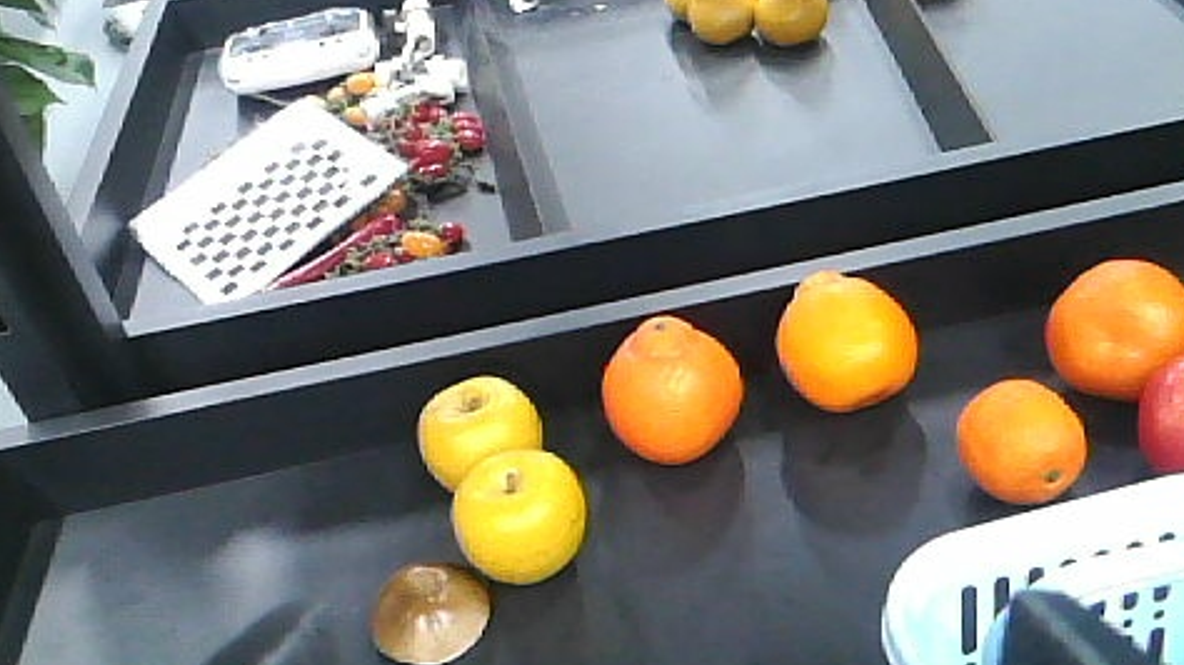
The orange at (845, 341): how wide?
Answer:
A gripper closing on the orange at (845, 341) needs an opening of about 9.2 centimeters.
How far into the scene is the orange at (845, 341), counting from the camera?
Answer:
The orange at (845, 341) appears at a camera distance of 78.8 centimeters.
